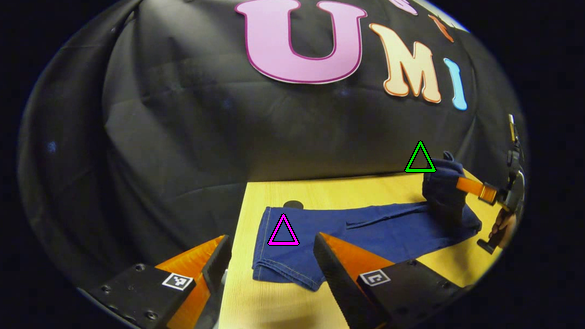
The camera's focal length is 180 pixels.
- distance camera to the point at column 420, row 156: 56.2 cm
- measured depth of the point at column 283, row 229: 40.6 cm
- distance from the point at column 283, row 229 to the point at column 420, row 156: 60.7 cm
